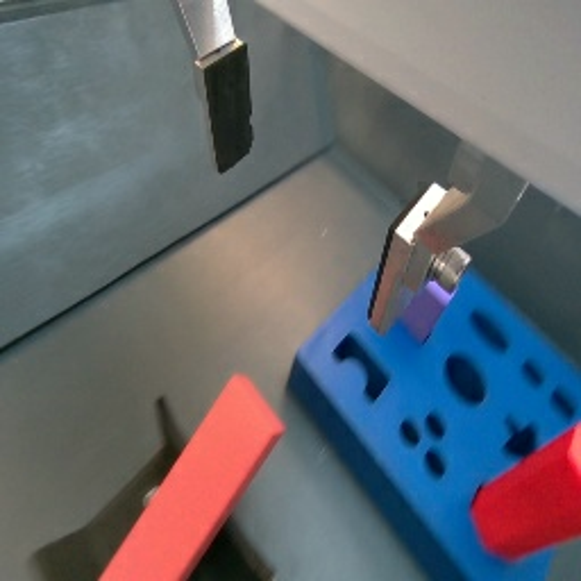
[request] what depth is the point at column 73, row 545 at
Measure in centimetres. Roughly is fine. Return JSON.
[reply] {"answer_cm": 25}
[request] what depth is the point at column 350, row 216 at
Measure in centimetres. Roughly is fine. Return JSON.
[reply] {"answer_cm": 51}
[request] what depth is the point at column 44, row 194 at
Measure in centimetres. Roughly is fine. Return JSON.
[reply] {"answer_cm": 34}
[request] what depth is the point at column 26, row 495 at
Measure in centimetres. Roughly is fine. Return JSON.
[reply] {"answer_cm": 28}
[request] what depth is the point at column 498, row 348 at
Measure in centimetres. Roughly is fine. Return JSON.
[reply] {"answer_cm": 39}
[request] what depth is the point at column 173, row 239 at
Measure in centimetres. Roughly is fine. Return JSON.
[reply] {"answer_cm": 42}
